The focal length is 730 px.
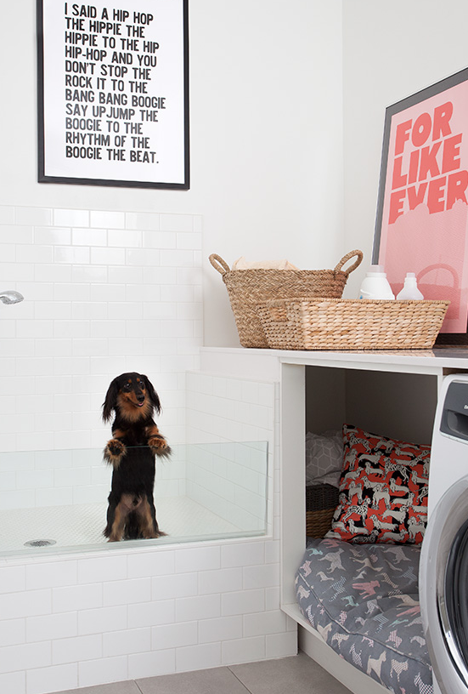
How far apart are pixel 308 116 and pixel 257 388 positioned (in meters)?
1.39

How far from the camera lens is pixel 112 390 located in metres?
2.61

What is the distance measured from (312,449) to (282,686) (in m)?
0.81

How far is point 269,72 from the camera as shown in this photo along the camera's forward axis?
10.2 feet

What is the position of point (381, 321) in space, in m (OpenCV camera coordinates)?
(0.42, -0.07, 2.11)

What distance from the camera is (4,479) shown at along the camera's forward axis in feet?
6.57

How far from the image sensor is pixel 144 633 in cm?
215

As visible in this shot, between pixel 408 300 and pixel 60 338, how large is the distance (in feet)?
4.43

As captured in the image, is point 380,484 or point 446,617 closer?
point 446,617

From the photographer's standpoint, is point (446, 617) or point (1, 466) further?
point (1, 466)

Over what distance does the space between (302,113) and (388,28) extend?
493mm

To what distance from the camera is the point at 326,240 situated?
318 cm

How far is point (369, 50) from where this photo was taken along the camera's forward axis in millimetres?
2988

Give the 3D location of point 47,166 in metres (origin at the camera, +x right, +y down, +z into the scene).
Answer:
(-0.71, -0.68, 2.76)

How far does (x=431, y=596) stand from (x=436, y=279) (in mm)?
1302

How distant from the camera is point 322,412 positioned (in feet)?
10.4

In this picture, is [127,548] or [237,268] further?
[237,268]

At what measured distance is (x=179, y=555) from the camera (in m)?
2.19

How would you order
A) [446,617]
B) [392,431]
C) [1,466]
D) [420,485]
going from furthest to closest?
[392,431] > [420,485] > [1,466] > [446,617]

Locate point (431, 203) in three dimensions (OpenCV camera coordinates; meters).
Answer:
(0.66, -0.48, 2.47)

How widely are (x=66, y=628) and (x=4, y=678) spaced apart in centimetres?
20

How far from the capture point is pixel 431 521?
4.43ft

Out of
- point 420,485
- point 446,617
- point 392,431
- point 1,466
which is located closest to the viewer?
point 446,617
